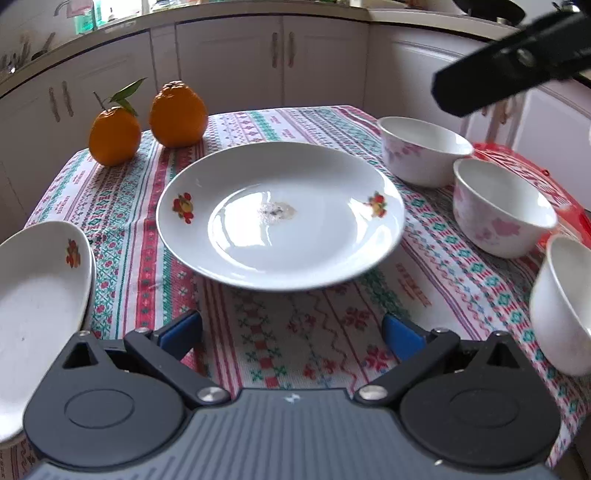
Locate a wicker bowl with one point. not found
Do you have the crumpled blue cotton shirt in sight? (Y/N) N
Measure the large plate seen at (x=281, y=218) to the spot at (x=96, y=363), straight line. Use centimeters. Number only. 17.4
